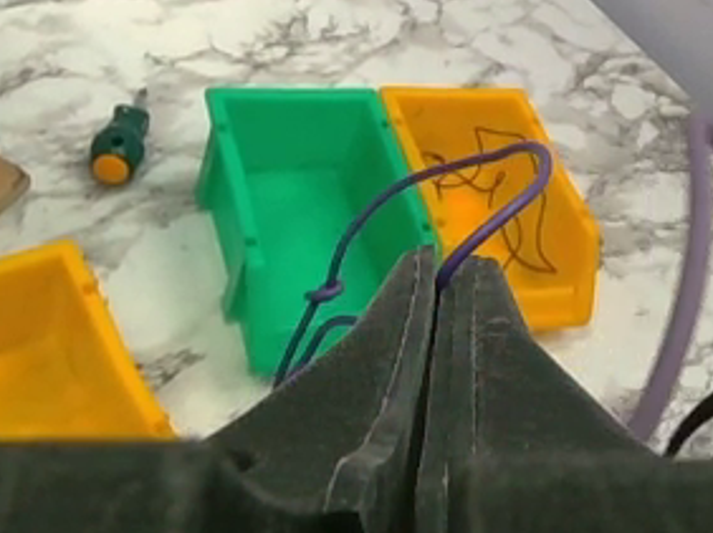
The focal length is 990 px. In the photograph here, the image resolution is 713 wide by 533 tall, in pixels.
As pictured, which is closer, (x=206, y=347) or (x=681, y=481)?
(x=681, y=481)

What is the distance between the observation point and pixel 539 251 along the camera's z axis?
27.79 inches

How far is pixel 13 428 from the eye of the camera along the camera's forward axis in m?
0.570

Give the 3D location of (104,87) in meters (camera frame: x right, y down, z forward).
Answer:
(-0.180, -0.131, 0.738)

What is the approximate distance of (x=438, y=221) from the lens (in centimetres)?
64.2

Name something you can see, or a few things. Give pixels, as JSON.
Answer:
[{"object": "blue wire", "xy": [438, 170]}]

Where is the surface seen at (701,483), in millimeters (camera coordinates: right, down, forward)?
(11, 7, 32)

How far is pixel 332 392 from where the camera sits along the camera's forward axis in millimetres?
92

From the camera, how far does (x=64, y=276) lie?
0.551 m

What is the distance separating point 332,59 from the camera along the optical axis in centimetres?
81.9

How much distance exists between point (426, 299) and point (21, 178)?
22.95 inches

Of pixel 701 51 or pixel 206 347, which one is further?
pixel 701 51

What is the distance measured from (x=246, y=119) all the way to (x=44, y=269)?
0.582 feet

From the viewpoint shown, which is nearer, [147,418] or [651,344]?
[147,418]

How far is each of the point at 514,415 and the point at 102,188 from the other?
629mm

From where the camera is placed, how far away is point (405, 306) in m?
0.116

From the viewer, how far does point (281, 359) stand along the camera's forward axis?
60.1cm
